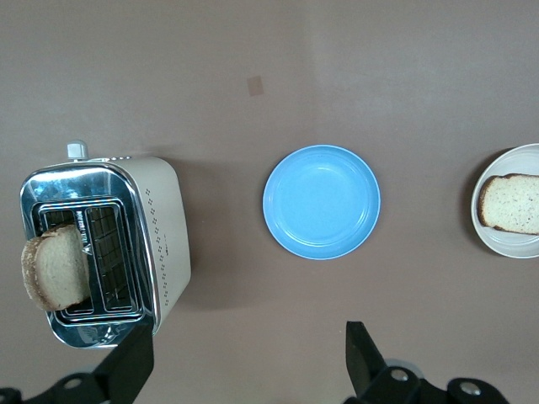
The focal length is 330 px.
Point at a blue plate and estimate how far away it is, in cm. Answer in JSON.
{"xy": [321, 204], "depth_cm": 56.9}
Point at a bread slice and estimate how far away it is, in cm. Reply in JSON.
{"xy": [53, 260], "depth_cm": 38.6}
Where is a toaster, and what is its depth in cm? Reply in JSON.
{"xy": [122, 202], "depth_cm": 39.5}
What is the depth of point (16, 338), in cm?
63.8
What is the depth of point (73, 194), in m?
0.392
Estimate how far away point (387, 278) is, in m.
0.601
